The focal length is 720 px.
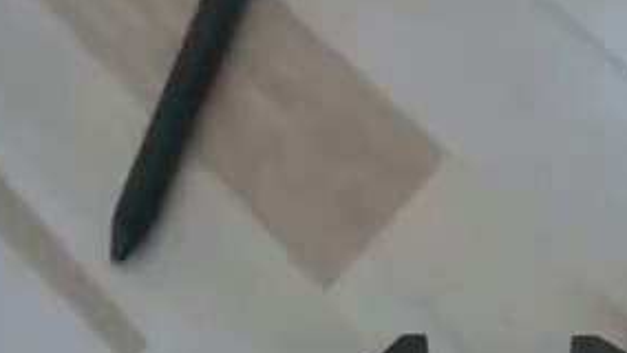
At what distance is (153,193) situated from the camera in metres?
0.197

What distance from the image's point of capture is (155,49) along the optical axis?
8.20 inches

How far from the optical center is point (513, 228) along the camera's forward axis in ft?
0.542

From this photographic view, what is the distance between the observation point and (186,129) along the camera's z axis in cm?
19.7

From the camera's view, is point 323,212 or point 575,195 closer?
point 575,195

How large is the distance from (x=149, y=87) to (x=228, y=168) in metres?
0.033

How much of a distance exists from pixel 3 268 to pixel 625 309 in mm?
168

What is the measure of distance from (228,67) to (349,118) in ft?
0.122

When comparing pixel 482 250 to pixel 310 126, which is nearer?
pixel 482 250

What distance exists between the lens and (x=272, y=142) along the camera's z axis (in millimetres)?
191

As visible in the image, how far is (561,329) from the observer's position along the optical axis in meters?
0.157

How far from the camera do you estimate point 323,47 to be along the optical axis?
19.0 centimetres

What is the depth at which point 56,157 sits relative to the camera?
215 mm

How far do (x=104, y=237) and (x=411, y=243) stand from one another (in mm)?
85

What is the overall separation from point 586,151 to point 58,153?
143 millimetres

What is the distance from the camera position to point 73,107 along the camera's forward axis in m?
0.215

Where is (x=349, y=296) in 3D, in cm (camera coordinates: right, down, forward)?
(0.9, 3.0, 17.7)

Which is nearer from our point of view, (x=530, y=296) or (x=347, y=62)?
(x=530, y=296)

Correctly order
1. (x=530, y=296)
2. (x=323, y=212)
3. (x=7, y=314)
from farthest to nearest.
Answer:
(x=7, y=314) → (x=323, y=212) → (x=530, y=296)

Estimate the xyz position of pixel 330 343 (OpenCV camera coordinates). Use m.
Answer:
(0.004, 0.041, 0.177)

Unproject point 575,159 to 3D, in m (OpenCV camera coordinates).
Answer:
(0.061, -0.004, 0.162)

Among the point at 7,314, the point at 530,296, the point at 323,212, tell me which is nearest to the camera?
the point at 530,296

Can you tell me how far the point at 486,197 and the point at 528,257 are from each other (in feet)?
0.057
